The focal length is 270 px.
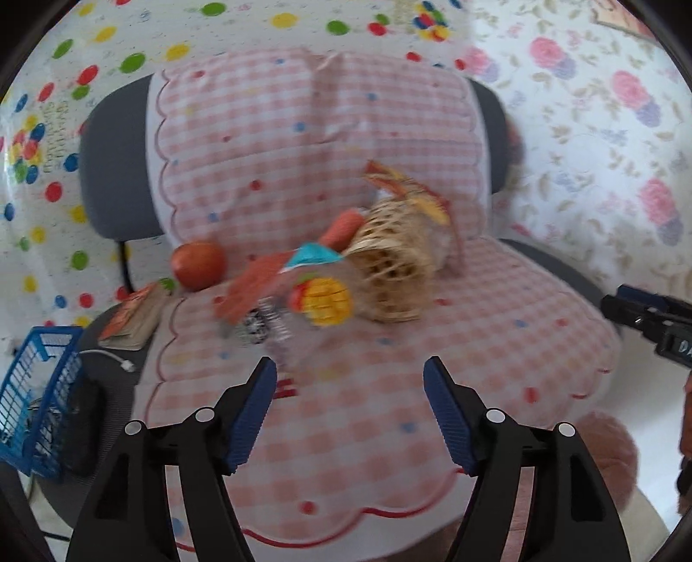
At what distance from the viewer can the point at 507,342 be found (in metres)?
0.239

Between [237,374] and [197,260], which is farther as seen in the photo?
[197,260]

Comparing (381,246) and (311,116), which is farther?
(311,116)

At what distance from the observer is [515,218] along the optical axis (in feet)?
2.153

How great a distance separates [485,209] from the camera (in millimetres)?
475

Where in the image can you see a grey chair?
(117, 173)

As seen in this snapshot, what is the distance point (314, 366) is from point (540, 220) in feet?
2.379

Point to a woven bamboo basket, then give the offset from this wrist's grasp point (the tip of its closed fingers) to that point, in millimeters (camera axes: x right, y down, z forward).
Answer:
[393,263], offset (36, -60, 82)

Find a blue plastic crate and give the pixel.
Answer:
[34,402]

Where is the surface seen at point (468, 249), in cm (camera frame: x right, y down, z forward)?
(21.6, -8.1, 44.2)

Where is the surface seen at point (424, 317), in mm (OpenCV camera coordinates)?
(78, 24, 266)

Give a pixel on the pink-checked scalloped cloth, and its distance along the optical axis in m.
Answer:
[389,436], 0.161 m

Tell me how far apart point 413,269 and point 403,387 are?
0.317 feet

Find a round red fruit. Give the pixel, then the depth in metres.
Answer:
(199, 264), 0.316 metres

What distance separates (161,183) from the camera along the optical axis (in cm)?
28.2

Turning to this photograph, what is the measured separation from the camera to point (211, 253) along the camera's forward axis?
33.3cm

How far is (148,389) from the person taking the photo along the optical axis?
18.7cm

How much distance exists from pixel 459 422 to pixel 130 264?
2.028 feet

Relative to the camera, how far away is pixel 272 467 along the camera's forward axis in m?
0.144

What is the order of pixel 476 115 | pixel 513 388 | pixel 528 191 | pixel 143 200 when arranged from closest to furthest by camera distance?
pixel 513 388
pixel 143 200
pixel 476 115
pixel 528 191

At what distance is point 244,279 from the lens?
0.938ft

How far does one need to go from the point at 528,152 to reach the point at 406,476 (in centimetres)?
79.5
